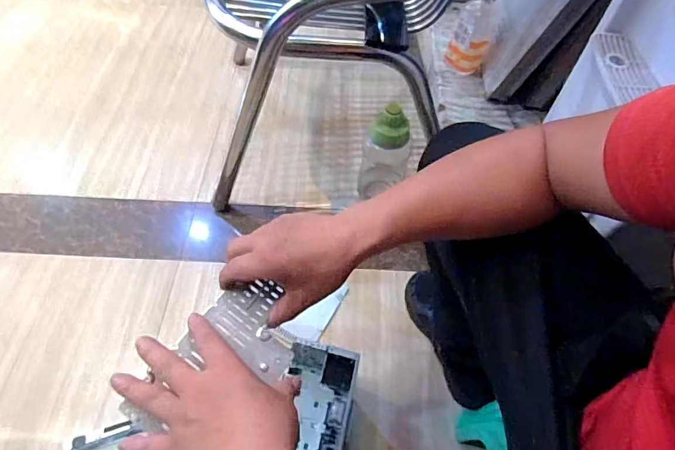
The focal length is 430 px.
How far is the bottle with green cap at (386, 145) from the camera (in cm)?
91.8
